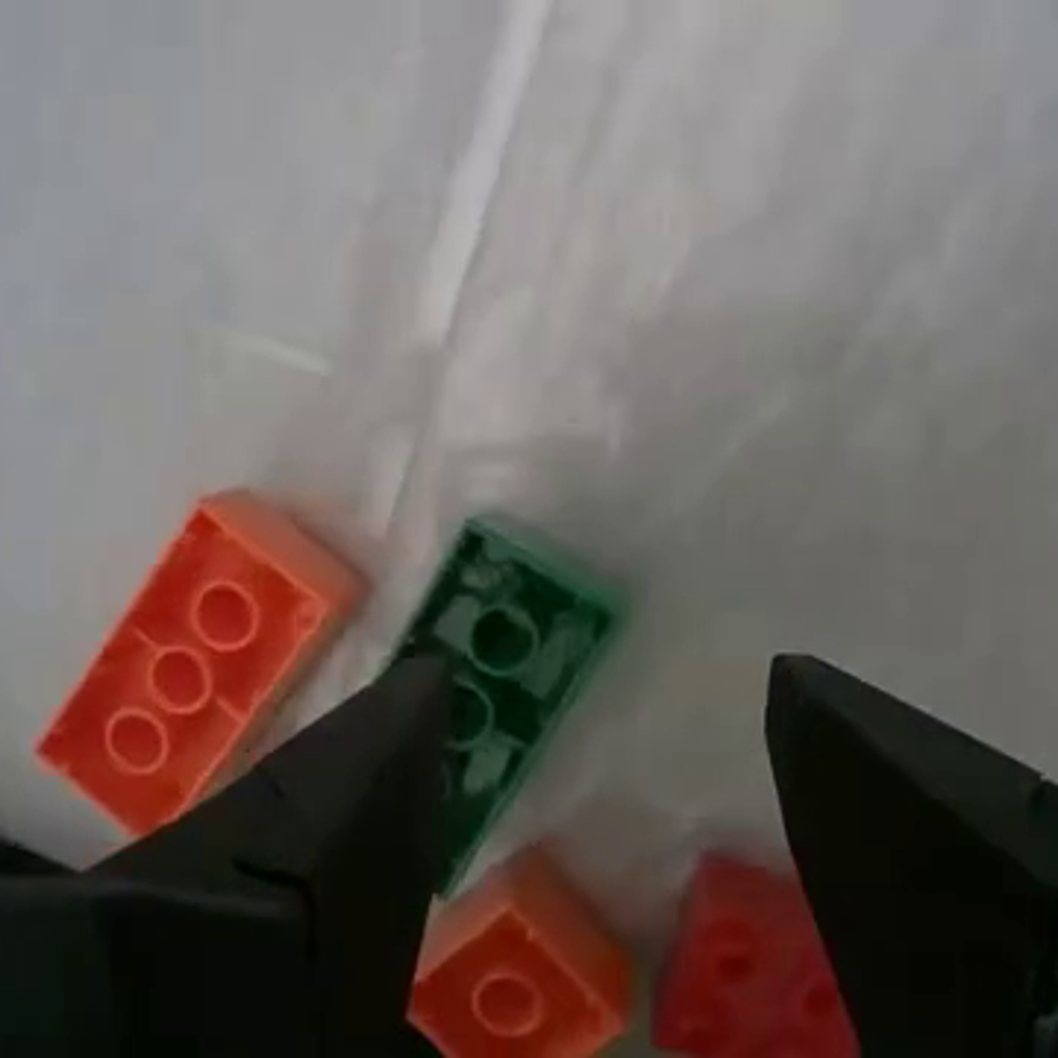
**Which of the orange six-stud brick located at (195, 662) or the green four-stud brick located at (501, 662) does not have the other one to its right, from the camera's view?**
The green four-stud brick

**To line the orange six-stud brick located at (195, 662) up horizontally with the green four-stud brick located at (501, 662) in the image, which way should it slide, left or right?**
Right

